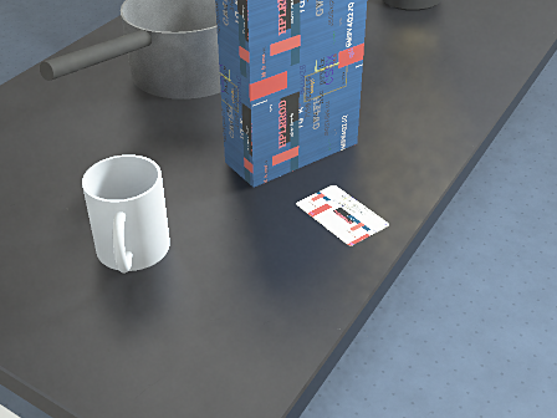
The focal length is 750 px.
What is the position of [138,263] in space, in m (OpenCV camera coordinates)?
(-0.135, 0.052, 0.717)

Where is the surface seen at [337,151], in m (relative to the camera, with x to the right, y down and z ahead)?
(0.067, -0.067, 0.874)

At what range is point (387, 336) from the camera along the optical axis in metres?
1.480

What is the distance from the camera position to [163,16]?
41.87 inches

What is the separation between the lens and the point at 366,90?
0.985 m

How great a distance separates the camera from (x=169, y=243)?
75.0cm

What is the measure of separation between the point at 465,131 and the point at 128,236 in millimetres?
434

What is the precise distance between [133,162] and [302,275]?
0.198m

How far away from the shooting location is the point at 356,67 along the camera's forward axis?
2.690 ft

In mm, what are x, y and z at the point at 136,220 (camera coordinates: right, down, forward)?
(-132, 11, 685)

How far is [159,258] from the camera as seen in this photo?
0.731m

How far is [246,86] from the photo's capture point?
750 mm

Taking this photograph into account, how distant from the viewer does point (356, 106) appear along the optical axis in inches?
33.57

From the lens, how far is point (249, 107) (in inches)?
30.00
